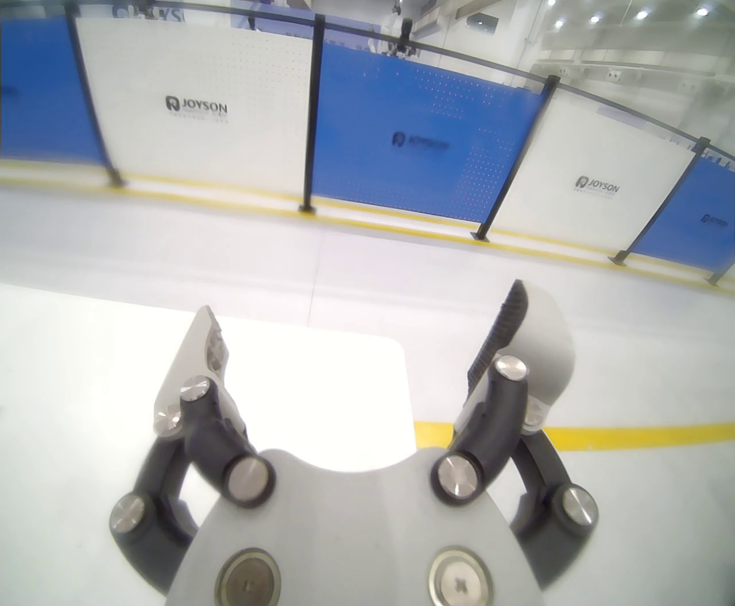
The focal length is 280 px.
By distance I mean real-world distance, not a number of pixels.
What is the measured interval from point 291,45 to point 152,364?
1.923m

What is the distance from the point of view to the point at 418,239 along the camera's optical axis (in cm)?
211.6

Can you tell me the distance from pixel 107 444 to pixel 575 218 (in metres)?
3.164

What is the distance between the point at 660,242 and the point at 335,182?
327.9 cm

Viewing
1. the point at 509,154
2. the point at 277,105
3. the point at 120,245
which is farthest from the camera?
the point at 509,154

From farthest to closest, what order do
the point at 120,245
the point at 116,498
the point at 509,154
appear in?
1. the point at 509,154
2. the point at 120,245
3. the point at 116,498

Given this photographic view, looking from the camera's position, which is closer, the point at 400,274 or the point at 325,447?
the point at 325,447

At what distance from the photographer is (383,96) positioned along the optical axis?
1.728 m

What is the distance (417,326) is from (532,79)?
1.810 m

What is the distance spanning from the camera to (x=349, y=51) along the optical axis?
5.142 ft

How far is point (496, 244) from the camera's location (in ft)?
7.573

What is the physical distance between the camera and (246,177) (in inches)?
79.72

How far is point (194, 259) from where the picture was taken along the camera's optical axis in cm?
152.1

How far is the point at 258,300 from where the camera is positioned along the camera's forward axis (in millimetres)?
1396

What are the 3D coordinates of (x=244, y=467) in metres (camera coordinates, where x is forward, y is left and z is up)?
(0.060, 0.026, -0.039)

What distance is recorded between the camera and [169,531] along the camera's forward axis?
6.4 centimetres

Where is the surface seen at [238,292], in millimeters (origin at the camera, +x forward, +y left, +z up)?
(1405, 632, 5)

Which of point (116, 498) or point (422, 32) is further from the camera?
point (422, 32)

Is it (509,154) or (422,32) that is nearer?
(422,32)

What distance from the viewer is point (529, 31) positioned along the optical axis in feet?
5.190

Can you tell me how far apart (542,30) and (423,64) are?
2.679ft

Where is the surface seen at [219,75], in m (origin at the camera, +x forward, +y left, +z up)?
(1.581, 0.854, 1.321)

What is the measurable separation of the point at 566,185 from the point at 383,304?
194.0cm
